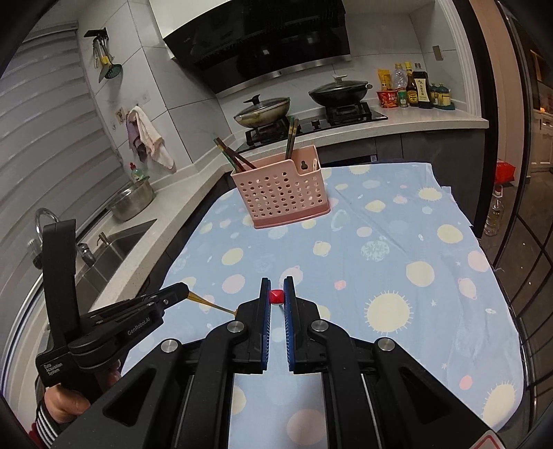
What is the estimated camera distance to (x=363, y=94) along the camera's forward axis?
830 millimetres

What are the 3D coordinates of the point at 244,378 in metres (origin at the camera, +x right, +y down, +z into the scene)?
(-0.045, 0.197, 0.238)

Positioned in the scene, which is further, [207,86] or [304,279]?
[207,86]

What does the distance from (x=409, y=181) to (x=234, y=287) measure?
481 mm

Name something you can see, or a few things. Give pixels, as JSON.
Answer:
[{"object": "gold spoon", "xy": [207, 303]}]

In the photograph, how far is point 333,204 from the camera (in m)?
0.490

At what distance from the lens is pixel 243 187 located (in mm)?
450

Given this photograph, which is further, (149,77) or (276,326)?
(149,77)

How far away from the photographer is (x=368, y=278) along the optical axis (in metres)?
0.303

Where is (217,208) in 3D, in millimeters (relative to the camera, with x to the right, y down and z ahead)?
(-197, -77, 677)

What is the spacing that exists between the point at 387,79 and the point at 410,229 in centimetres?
118.9

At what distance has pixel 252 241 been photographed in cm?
47.7

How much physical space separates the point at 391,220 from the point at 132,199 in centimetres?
96.4

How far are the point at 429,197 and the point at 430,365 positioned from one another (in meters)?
0.364

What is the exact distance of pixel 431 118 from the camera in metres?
0.650

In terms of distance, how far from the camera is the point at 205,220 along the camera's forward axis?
2.073 ft

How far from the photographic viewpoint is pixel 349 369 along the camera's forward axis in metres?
0.054
